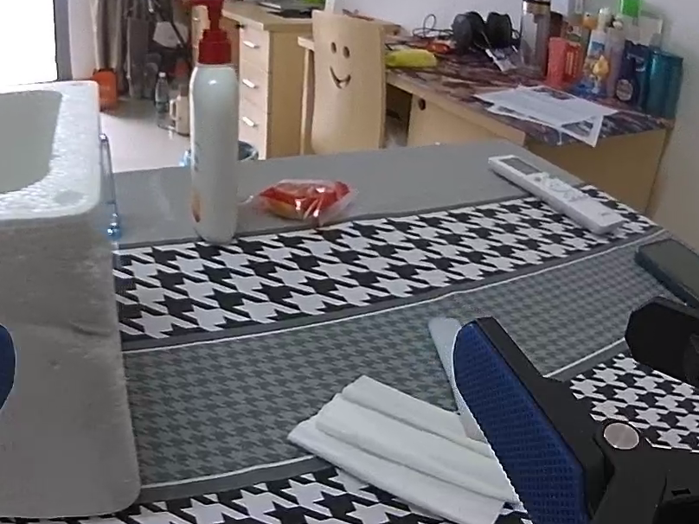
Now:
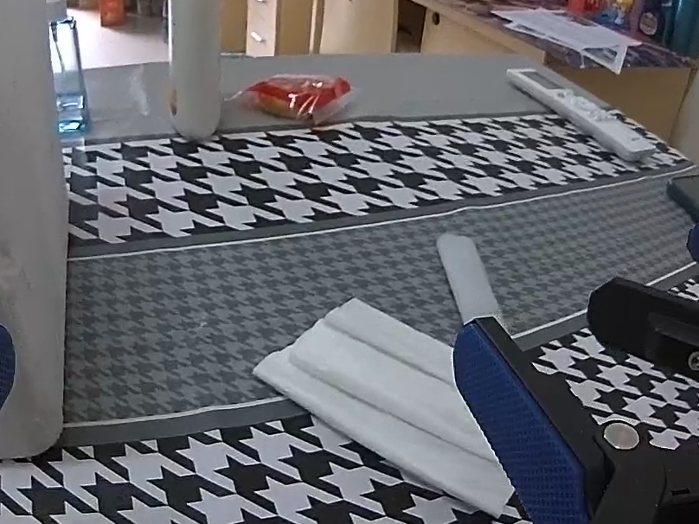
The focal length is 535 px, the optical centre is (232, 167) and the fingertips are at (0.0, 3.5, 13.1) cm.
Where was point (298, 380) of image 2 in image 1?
[324, 441]
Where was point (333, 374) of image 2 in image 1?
[351, 435]
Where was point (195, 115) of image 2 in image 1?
[216, 222]
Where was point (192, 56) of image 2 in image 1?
[214, 171]
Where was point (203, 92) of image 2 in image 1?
[223, 202]
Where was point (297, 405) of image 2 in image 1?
[324, 460]
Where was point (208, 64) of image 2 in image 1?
[227, 177]
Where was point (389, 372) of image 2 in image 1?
[396, 431]
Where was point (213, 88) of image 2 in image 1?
[231, 198]
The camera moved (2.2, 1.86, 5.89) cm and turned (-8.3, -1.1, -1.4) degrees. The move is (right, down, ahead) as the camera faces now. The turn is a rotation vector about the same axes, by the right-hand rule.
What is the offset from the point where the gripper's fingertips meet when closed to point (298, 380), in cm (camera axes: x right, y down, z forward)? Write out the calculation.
In image 1: (324, 441)
Lens distortion: too large to triangulate
Estimated depth ≈ 20.4 cm
Right of the camera ≈ 2.6 cm
Down from the camera ≈ 8.6 cm
From the fingertips = (right, down, depth) - fingertips = (2.6, 8.6, 20.4) - (0.0, 3.5, 13.1) = (2.6, 5.1, 7.3) cm
Between the fingers? no
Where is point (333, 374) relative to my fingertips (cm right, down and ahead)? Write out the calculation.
In image 1: (351, 435)
Lens distortion: too large to triangulate
Estimated depth ≈ 20.3 cm
Right of the camera ≈ 4.1 cm
Down from the camera ≈ 8.4 cm
From the fingertips = (right, down, depth) - fingertips = (4.1, 8.4, 20.3) - (0.0, 3.5, 13.1) = (4.1, 4.9, 7.2) cm
Between the fingers? no
